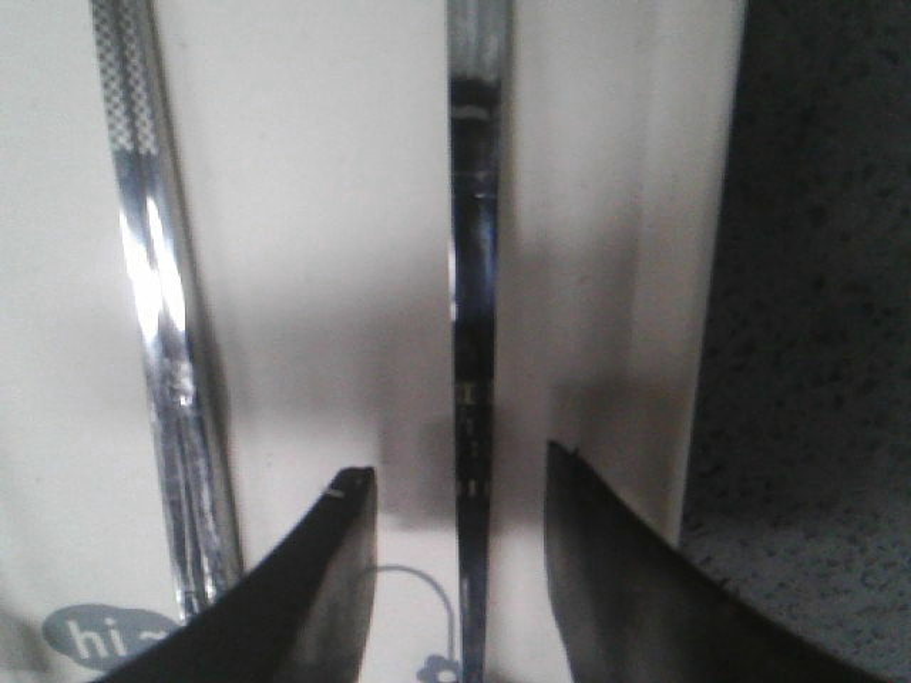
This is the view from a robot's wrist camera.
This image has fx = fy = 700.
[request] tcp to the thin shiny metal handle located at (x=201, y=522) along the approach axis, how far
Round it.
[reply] Approx. 2 cm.
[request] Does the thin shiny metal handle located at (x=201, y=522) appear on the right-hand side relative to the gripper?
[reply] No.
